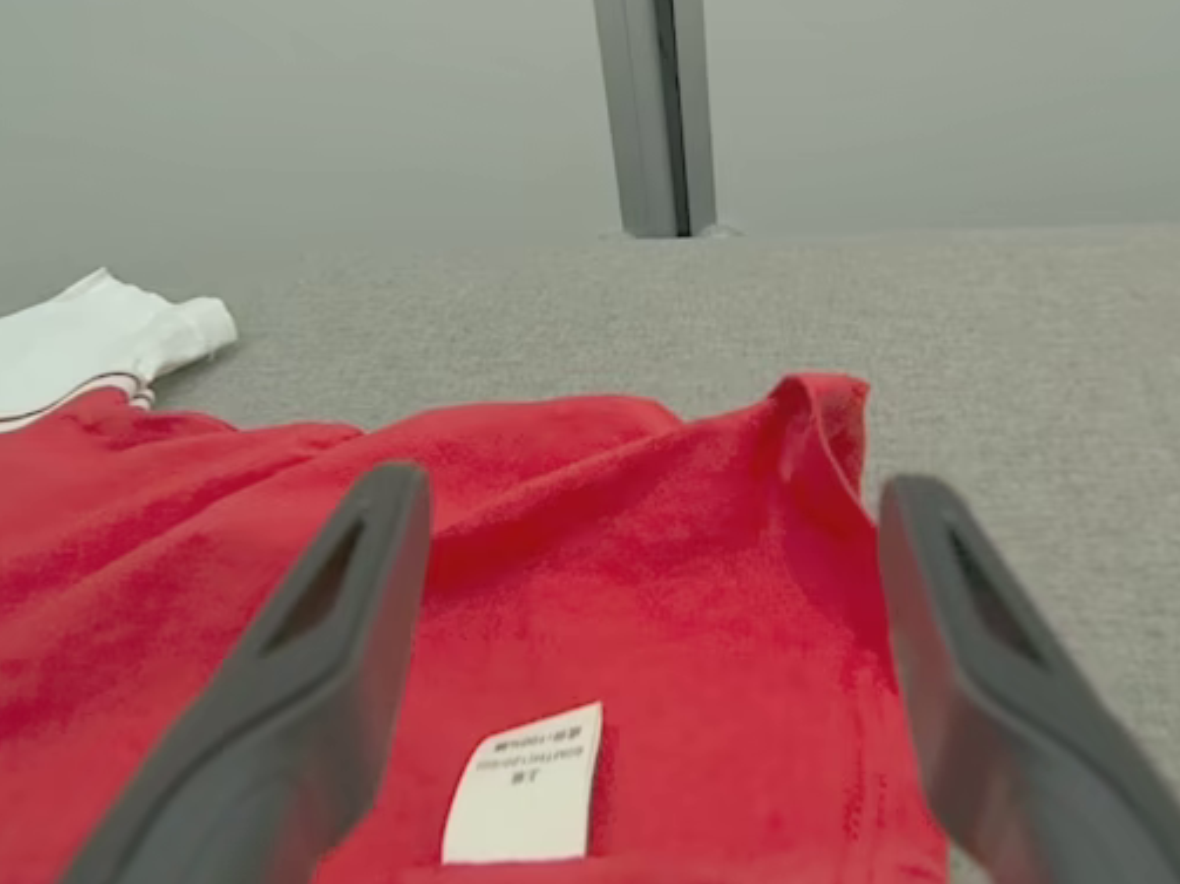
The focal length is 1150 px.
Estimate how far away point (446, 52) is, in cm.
71.8
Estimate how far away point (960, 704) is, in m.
0.08
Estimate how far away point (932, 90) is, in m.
0.69
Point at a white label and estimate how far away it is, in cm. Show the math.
Location: (521, 796)
Opposite edges: (460, 783), (592, 783)
Span in pixels = 592 - 460 = 132 px
True span ≈ 2.4 cm
Distance from the camera = focal length × true span / span in pixels = 1150 × 2.4 / 132 = 20.9 cm
